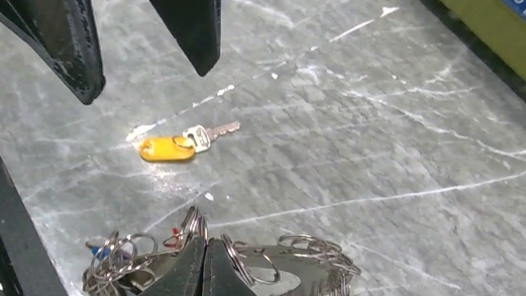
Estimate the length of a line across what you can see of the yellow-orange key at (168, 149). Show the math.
Actual size ≈ 4.8 cm
Edges: (139, 149), (195, 149)
Size in the image = 195 - 139 = 56 px
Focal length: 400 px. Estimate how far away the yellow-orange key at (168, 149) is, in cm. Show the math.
Distance = focal length × actual size / size in the image = 400 × 4.8 / 56 = 34.3 cm
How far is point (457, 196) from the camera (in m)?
0.348
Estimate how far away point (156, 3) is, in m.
0.182
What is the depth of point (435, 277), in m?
0.319
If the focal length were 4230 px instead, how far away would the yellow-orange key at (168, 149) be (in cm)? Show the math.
Distance = focal length × actual size / size in the image = 4230 × 4.8 / 56 = 362.6 cm
